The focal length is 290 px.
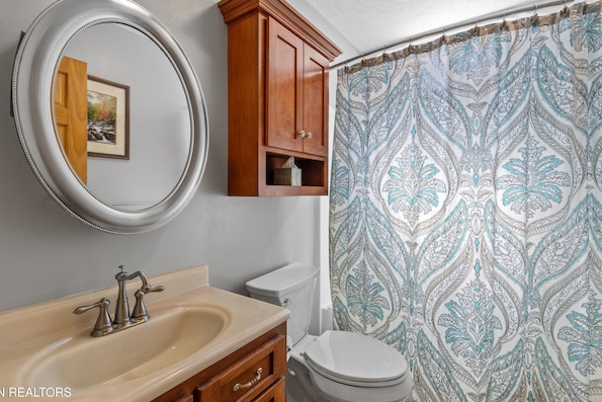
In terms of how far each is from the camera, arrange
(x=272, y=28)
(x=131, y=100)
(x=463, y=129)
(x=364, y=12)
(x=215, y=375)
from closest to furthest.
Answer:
1. (x=215, y=375)
2. (x=131, y=100)
3. (x=272, y=28)
4. (x=463, y=129)
5. (x=364, y=12)

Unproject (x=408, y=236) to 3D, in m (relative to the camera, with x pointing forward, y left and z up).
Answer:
(1.68, -0.61, -0.20)

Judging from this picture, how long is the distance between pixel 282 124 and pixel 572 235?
140 cm

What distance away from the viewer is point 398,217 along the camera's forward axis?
5.60ft

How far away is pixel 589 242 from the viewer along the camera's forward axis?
128 cm

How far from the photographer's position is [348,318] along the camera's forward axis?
1.89m

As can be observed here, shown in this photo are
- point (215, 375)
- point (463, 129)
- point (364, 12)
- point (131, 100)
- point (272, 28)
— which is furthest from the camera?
point (364, 12)

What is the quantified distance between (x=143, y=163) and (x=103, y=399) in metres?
0.70

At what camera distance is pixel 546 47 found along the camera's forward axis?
4.43 feet

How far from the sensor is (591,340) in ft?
4.22

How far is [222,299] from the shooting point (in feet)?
3.54

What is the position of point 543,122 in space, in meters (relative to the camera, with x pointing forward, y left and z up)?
(1.34, -1.12, 0.37)

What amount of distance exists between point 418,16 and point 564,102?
105 centimetres

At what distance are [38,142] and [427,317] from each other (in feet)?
5.96

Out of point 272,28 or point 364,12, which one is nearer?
point 272,28

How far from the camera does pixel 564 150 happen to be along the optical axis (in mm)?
1310

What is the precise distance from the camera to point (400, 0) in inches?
68.0

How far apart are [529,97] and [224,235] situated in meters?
1.57

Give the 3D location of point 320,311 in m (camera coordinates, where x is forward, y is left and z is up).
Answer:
(2.15, -0.14, -0.80)

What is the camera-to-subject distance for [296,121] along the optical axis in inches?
57.1

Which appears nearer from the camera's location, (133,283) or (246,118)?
(133,283)

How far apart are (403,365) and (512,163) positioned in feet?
3.55
